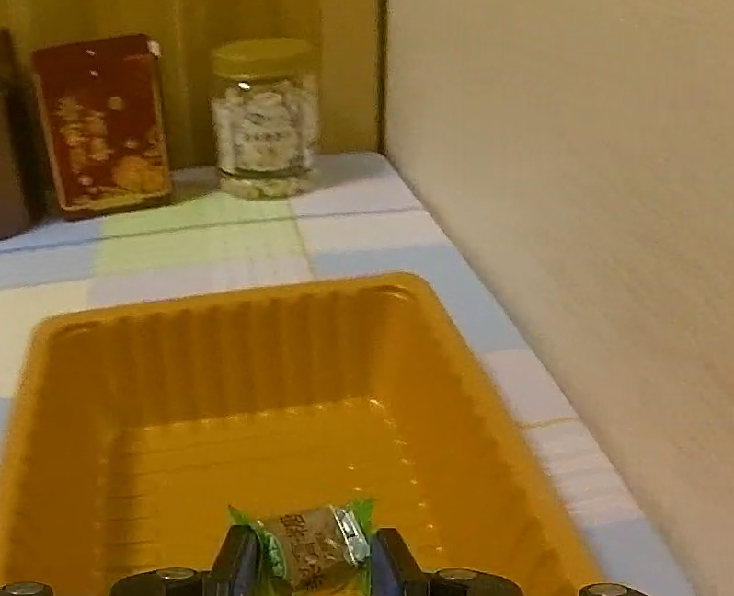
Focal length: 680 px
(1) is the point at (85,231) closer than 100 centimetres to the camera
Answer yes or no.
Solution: Yes.
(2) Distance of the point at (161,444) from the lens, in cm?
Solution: 35.1 centimetres.
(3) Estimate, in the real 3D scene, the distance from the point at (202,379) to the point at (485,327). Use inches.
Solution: 7.7 inches.
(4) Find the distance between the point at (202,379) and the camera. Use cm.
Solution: 36.3 centimetres.
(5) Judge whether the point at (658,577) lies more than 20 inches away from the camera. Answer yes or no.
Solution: No.
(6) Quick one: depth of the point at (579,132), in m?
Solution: 0.359 metres.
